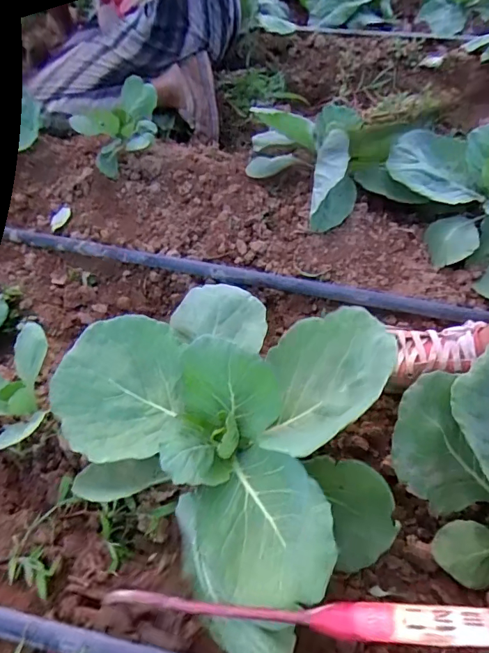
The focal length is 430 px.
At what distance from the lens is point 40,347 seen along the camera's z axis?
50.9 cm

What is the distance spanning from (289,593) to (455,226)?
0.567 meters

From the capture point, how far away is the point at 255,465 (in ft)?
1.475

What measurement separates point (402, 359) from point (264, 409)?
21.3 centimetres

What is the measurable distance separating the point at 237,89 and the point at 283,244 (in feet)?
1.852

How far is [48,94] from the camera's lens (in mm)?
975

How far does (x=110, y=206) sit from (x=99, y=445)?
0.439m

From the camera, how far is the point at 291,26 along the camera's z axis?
1219 mm

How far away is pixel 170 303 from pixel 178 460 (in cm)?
31.1

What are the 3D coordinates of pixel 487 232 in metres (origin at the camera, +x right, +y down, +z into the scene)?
(0.374, -0.144, 0.665)

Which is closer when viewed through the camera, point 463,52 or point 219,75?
point 219,75

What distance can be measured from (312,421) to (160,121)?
892mm

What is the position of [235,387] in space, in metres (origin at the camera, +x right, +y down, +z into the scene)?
(-0.009, 0.064, 0.452)

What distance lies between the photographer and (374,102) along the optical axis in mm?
1110

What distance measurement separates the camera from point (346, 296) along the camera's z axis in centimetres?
62.3

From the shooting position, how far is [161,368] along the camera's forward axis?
50.9 centimetres

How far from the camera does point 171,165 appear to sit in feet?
2.632

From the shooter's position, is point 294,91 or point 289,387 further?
point 294,91

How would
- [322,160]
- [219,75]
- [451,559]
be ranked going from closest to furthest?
[451,559] → [322,160] → [219,75]

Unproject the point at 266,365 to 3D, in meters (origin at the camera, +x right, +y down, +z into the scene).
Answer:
(0.021, 0.037, 0.410)

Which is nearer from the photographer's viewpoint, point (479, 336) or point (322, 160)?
point (479, 336)

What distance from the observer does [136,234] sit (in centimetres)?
73.6

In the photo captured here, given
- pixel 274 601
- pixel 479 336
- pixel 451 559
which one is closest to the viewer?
pixel 274 601
